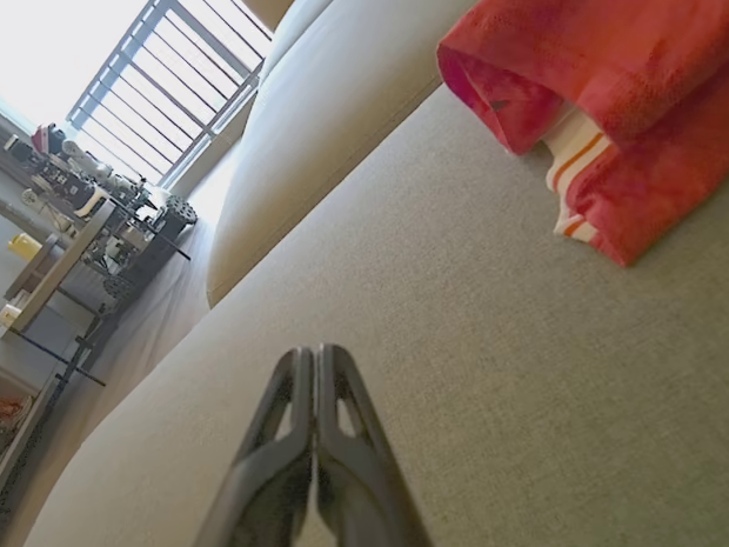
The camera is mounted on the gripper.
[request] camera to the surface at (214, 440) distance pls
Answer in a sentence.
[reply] It's roughly 34.5 cm from the lens.
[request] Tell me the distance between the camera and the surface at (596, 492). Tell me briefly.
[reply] Approximately 17.7 cm.
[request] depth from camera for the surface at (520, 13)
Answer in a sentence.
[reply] It's roughly 25.5 cm from the lens.
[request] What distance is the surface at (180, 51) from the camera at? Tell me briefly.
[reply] 389.8 cm, roughly.
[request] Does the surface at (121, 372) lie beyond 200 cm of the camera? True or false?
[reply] True.
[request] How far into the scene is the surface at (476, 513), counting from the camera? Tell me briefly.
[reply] About 19.9 cm.
